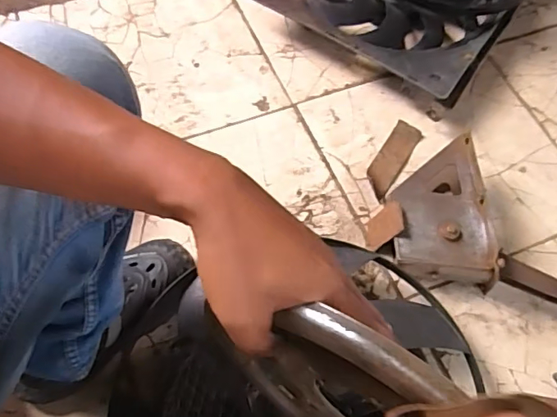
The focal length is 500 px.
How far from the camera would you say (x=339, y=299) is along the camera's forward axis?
290 mm

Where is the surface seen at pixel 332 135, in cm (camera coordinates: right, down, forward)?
(9.5, -12.5, 88.5)

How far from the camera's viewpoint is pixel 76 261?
1.349ft

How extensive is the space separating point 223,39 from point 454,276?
601 mm

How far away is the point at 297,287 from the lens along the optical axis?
0.28 metres

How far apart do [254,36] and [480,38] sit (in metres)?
0.41

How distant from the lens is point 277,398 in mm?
504

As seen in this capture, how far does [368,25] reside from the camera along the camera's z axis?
3.199 feet

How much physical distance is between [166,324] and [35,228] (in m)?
0.37

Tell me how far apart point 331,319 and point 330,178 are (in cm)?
58.2

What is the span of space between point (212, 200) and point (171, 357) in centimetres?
47.8

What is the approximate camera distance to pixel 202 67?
3.073 feet

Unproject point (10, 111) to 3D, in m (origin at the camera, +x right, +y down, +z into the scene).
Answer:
(-0.144, -0.052, 0.277)

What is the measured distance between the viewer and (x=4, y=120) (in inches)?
10.90

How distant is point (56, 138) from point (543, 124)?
34.65 inches

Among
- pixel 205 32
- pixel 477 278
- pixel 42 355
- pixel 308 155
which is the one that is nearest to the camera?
pixel 42 355

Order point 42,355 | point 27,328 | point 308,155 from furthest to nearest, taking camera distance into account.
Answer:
point 308,155, point 42,355, point 27,328

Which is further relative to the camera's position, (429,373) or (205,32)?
(205,32)

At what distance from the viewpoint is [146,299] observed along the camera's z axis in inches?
25.86

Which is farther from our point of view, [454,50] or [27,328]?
[454,50]

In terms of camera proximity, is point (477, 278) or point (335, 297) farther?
point (477, 278)

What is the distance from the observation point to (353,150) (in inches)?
34.28

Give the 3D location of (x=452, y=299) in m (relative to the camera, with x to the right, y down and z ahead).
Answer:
(0.262, 0.138, 0.741)
